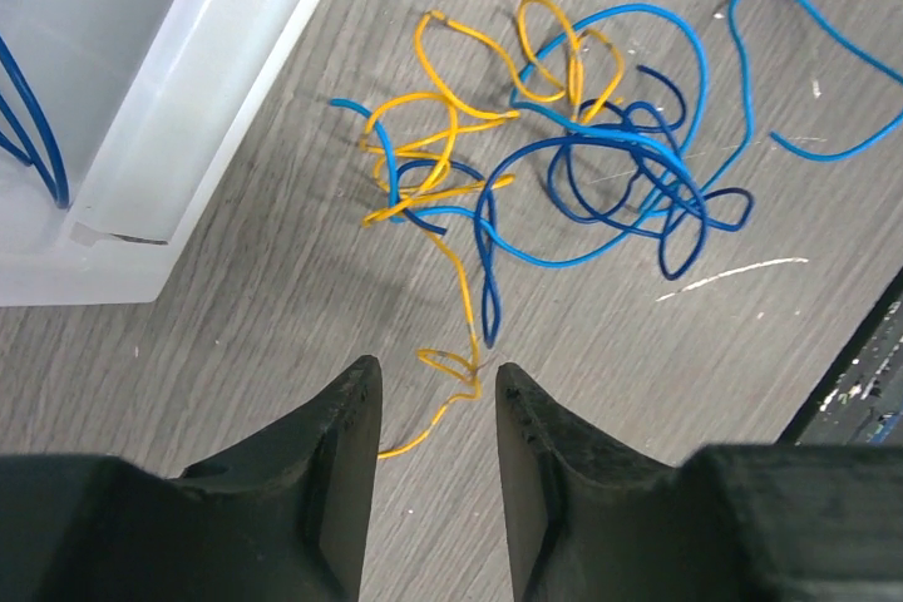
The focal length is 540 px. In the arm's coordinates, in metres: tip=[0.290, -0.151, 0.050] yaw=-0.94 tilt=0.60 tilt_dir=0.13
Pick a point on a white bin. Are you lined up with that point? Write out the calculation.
White bin: pixel (151, 72)
Where the gripper would land if lowered vertically: (403, 320)
Gap right in the picture ≈ -0.057 m
Gap up in the picture ≈ 0.073 m
Picture right, in the arm's axes = (cos(yaw), sin(yaw)) = (cos(-0.94), sin(-0.94)) = (0.590, -0.808)
Picture up, in the arm's axes = (-sin(yaw), cos(yaw)) = (0.808, 0.590)
Move = gap right · picture right + gap up · picture up = -0.057 · (0.590, -0.808) + 0.073 · (0.808, 0.590) = (0.025, 0.089) m
Goal = tip + move = (0.290, -0.151) + (0.025, 0.089) = (0.315, -0.062) m
Distance to move = √(0.025² + 0.089²) = 0.092 m
Lined up (within 0.02 m)? 0.092 ≥ 0.02, so no
